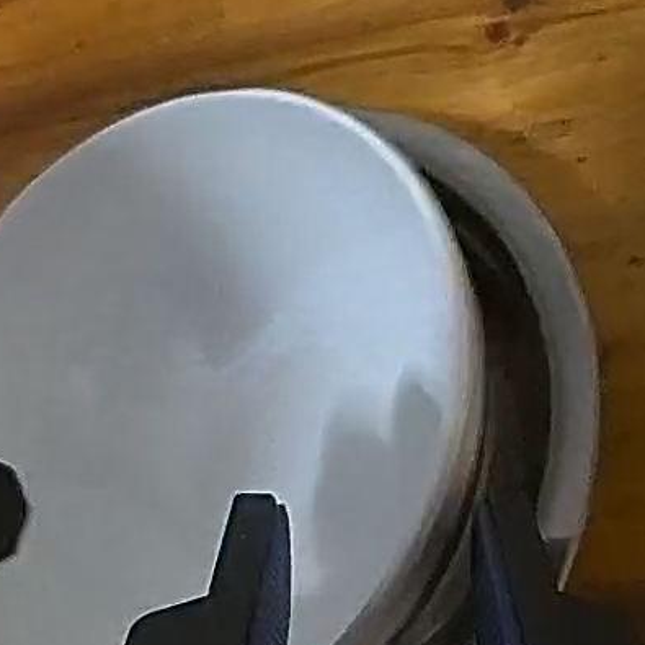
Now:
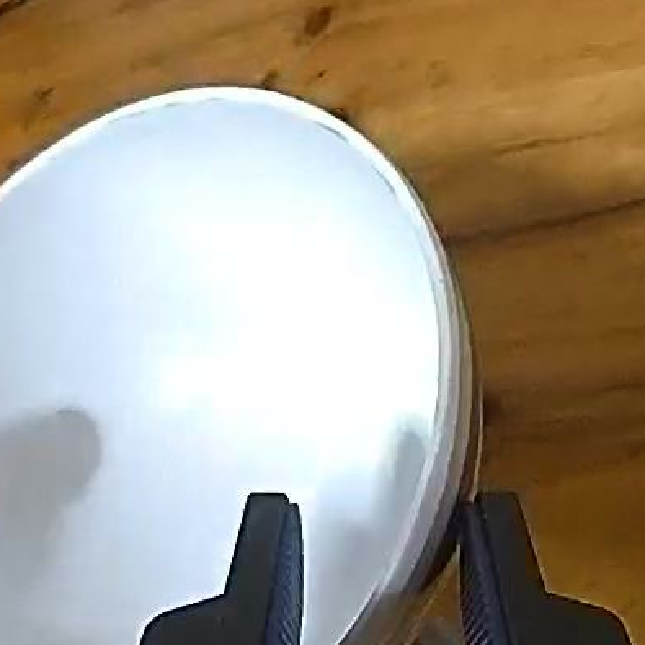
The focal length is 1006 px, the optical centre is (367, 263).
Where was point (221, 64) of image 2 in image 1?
out of view
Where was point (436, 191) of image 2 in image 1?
out of view
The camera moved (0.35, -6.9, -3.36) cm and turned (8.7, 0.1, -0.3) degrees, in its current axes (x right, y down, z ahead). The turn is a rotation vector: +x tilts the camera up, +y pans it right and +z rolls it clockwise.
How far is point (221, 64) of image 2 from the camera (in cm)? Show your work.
In image 1: out of view, so can't triangulate
Depth ≈ 42.6 cm
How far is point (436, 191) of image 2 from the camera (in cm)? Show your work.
In image 1: out of view, so can't triangulate
Depth ≈ 32.8 cm
